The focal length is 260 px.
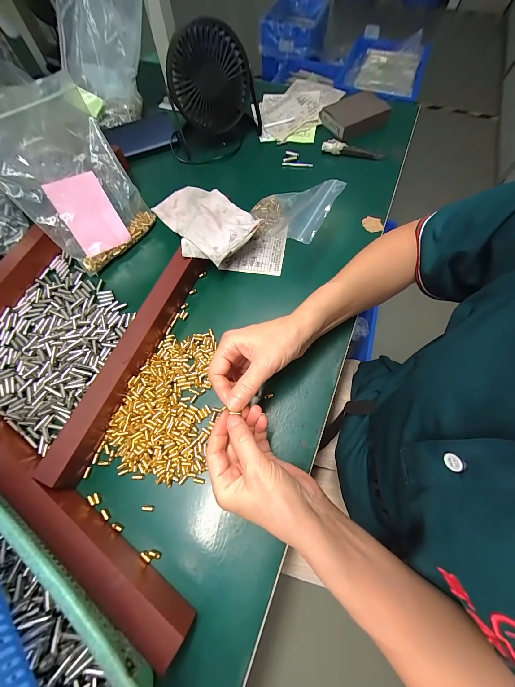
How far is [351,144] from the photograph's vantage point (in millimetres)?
437

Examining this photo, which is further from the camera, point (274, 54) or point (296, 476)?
point (274, 54)

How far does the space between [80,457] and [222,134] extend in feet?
1.741

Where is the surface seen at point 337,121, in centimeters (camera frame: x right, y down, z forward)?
(13.7, -38.3, 44.8)

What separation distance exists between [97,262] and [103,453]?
25.4 cm

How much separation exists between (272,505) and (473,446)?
13.5 cm

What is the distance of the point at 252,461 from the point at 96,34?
0.678 m

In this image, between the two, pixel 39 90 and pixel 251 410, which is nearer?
pixel 251 410

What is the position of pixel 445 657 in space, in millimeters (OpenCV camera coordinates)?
(128, 214, 177)

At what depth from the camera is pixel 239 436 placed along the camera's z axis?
0.216m

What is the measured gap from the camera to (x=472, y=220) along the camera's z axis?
0.238 m

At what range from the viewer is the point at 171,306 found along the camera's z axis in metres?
0.346

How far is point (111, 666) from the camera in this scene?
0.543 feet

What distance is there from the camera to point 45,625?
19.1cm

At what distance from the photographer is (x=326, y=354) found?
315 millimetres

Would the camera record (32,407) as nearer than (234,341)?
No

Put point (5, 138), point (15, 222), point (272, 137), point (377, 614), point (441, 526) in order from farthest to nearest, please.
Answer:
point (272, 137) → point (15, 222) → point (5, 138) → point (377, 614) → point (441, 526)

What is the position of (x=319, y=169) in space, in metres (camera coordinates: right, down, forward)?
(0.105, -0.296, 0.443)

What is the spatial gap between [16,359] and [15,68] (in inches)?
17.63

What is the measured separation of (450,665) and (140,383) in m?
0.338

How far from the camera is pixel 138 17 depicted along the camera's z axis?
1.321 ft

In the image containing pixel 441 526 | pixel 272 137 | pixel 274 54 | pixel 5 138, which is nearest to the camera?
pixel 441 526

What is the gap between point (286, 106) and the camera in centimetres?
48.1
